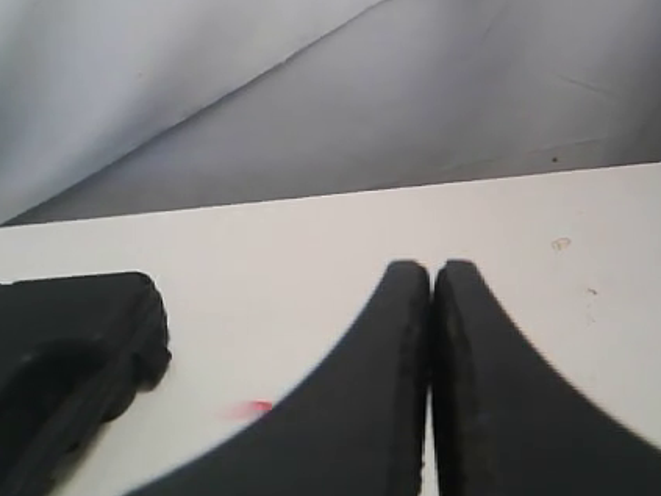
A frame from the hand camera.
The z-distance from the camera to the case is 0.445 m.
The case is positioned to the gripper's left.
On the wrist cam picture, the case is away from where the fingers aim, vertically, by 0.208 m down.
